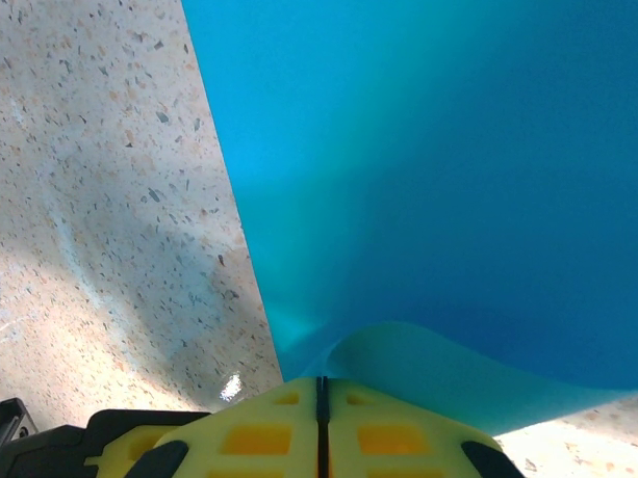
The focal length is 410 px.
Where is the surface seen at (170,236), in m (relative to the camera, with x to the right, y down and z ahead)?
(-0.047, -0.001, 0.129)

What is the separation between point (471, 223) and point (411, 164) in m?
0.015

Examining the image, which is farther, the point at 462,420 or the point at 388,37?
the point at 462,420

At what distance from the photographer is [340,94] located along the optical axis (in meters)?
0.078

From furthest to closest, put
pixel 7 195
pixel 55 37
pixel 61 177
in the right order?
1. pixel 7 195
2. pixel 61 177
3. pixel 55 37

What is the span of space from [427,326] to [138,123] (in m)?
0.094

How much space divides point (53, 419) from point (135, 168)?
12.33 inches

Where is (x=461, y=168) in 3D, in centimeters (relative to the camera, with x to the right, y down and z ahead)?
(2.5, -1.2, 7.1)

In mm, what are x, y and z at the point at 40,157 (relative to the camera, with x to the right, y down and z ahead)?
(-106, -31, 153)

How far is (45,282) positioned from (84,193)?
90mm

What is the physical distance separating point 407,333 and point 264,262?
42 mm

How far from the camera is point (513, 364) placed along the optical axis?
3.12 inches

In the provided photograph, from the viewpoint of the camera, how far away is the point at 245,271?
117 mm

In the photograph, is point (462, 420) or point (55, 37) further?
point (55, 37)

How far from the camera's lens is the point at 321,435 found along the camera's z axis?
0.070 meters

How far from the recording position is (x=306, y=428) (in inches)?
2.59

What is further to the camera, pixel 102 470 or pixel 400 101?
pixel 102 470

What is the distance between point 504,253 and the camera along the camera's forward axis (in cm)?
7.3

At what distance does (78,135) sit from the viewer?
0.437 ft

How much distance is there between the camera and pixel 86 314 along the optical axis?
19.4 centimetres

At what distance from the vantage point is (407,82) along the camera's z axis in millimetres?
70

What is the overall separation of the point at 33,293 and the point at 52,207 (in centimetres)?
8.7

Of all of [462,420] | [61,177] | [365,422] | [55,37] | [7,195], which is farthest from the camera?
[7,195]
